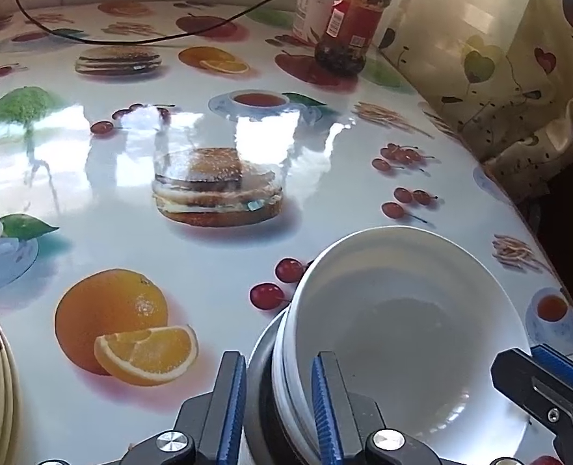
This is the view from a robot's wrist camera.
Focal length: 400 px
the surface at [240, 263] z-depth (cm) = 24.6
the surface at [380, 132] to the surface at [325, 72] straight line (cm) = 12.4
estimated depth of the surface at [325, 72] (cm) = 46.2
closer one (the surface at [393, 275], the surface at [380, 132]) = surface at [393, 275]
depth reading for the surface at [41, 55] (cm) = 35.5
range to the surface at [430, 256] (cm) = 16.7
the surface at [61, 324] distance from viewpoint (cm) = 18.8
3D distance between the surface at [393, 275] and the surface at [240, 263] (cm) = 10.9
